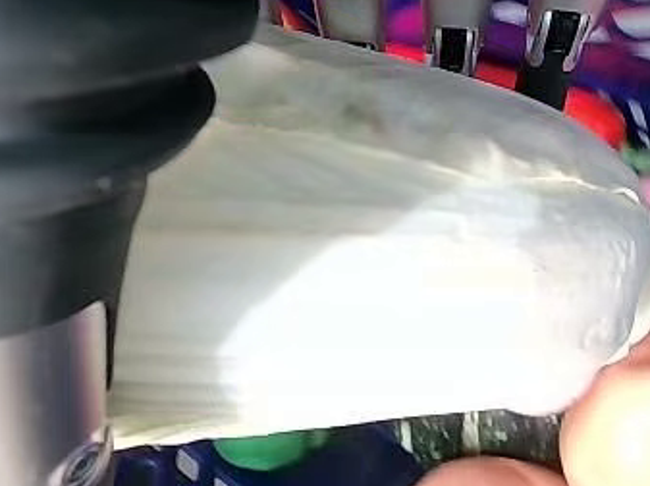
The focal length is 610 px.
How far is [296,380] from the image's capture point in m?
0.100

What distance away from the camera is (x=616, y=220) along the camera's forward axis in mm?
108

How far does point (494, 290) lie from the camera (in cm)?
10.0

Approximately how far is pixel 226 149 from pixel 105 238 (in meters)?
0.031

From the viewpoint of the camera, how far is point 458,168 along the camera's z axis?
9.9 centimetres

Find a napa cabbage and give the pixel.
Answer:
(382,272)

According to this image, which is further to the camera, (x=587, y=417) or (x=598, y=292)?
(x=587, y=417)

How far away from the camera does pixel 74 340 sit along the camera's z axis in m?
0.073

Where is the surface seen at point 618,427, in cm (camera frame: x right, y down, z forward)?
(13.1, 8.3, 26.4)

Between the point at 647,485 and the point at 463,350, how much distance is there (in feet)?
0.702

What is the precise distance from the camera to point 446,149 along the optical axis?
9.8 centimetres

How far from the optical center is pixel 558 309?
0.104 metres

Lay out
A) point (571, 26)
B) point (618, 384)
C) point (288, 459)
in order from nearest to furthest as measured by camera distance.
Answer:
1. point (571, 26)
2. point (618, 384)
3. point (288, 459)

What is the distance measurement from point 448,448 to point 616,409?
10.5 cm

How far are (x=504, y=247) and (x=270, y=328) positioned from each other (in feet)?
0.131

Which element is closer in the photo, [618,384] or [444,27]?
[444,27]

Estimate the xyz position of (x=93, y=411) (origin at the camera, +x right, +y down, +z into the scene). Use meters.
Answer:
(-0.029, 0.021, 0.081)

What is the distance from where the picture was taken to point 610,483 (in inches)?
10.52
